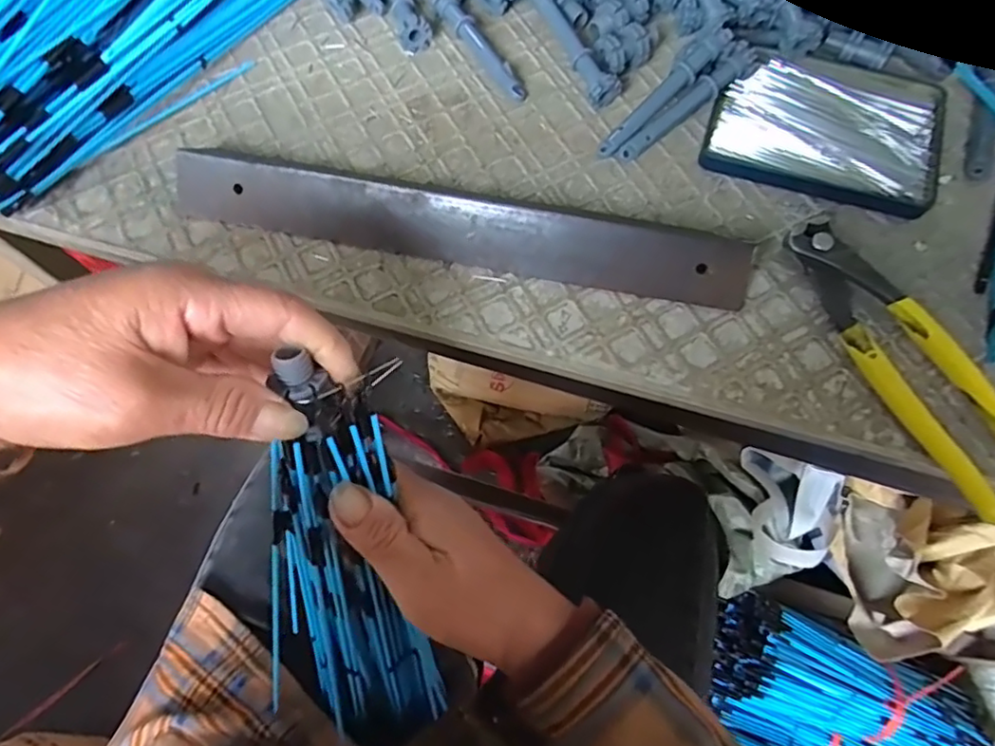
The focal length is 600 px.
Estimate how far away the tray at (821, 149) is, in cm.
36.0
